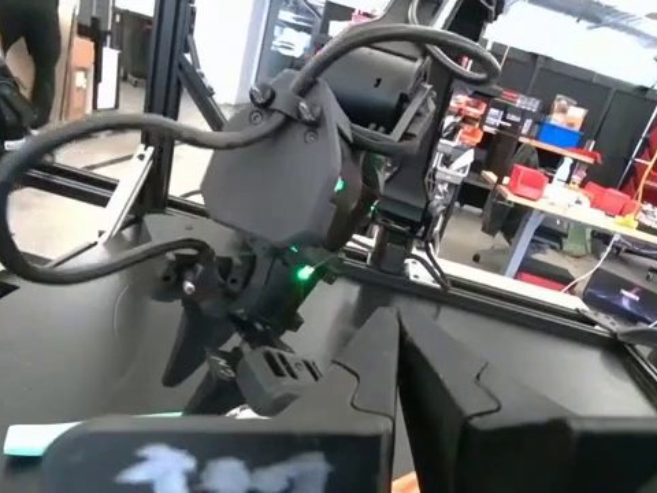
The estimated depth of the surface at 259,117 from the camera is 20 cm.
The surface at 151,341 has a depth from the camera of 41 cm.
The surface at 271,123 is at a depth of 20 cm.
